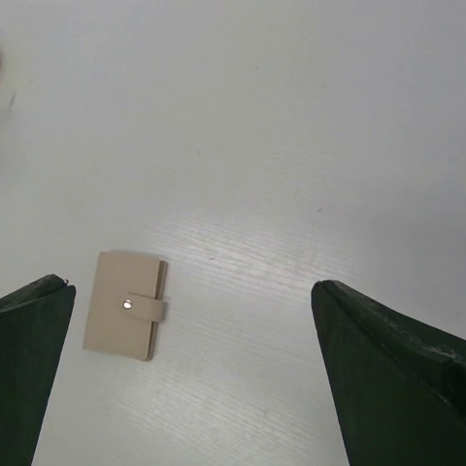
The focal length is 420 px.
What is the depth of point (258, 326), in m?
0.40
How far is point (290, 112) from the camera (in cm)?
43.4
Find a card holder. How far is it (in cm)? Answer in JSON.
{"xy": [124, 316], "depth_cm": 43.5}
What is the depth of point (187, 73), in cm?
48.4
